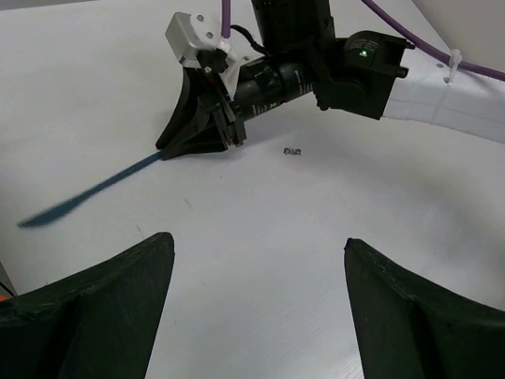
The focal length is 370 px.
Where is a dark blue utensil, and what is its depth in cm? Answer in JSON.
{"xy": [92, 193], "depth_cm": 39.5}
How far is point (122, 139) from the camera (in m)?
0.43
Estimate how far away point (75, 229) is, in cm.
37.4
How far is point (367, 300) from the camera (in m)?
0.11
